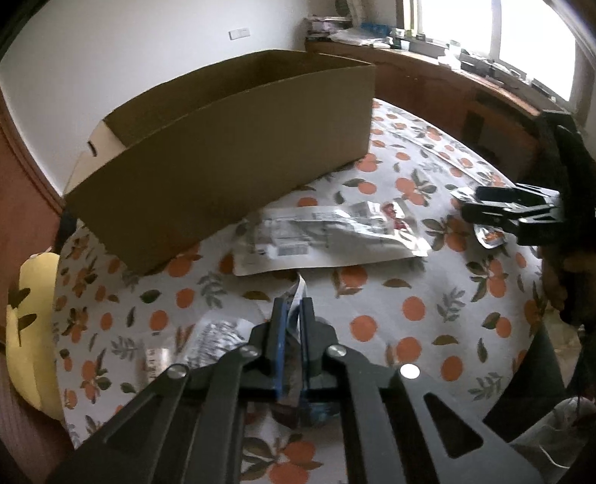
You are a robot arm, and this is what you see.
Is the separation between the cardboard box located at (x=228, y=161) and the camera under 35 centimetres? Reply YES or NO.
YES

How far away from the viewer does the surface at (x=362, y=104) sit, in centimetres? Write numbers in words.
twenty-one centimetres

Pick the farther one: the surface at (x=224, y=162) or the surface at (x=271, y=413).
the surface at (x=224, y=162)

Camera distance of the white snack packet located at (x=327, y=237), in centimetres? Write numbers in words.
nineteen centimetres

nearer the camera? the surface at (x=344, y=329) or the surface at (x=328, y=121)
the surface at (x=344, y=329)

8 centimetres — is the surface at (x=216, y=142) closer than that to the camera? Reply YES or NO.
NO

